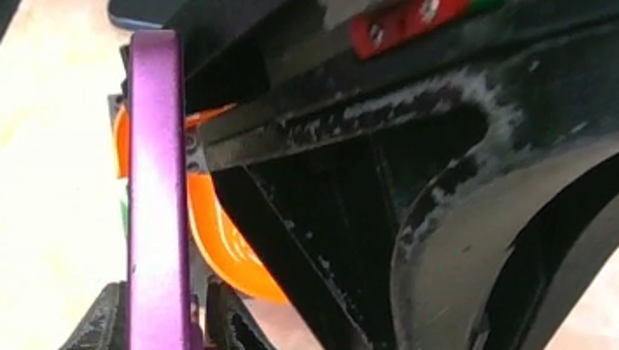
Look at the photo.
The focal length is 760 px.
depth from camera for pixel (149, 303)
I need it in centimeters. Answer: 8.7 centimeters
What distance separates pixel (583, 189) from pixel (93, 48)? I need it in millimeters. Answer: 374 millimeters
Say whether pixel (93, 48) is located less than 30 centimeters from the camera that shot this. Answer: no
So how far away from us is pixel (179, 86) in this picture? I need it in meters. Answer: 0.103 meters
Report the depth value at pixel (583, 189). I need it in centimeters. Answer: 11.3 centimeters
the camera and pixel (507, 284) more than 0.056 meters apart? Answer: yes
